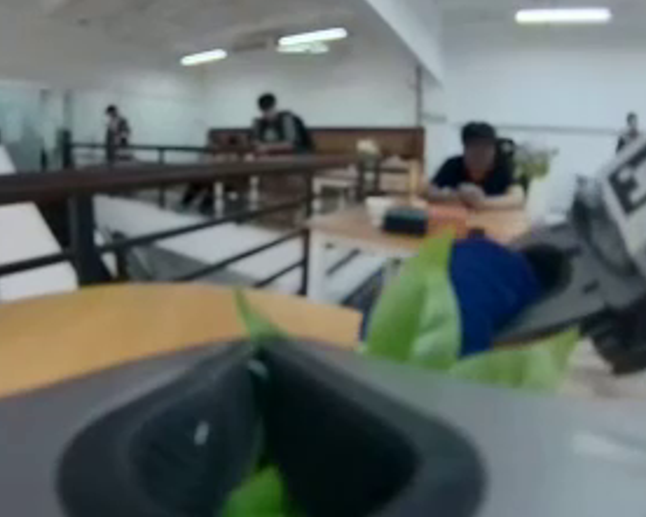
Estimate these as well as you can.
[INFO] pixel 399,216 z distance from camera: 4.3 ft.
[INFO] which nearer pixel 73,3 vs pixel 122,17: Pixel 73,3.
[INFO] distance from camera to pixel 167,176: 3.4 ft.
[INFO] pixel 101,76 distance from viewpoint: 17.9 ft.
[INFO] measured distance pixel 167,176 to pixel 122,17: 20.0 ft.
